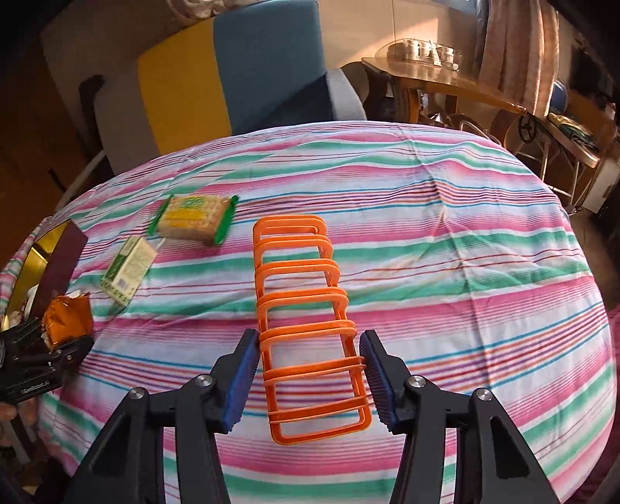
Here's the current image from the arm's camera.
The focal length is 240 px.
Does the spot at (187,322) sit beyond the 10 centimetres mark from the camera? (Y/N) Answer: Y
Does the spot at (160,315) sit beyond the 30 centimetres mark from the camera? (Y/N) Answer: N
Does the spot at (281,256) sit beyond the 8.1 centimetres mark from the camera? (Y/N) Answer: Y
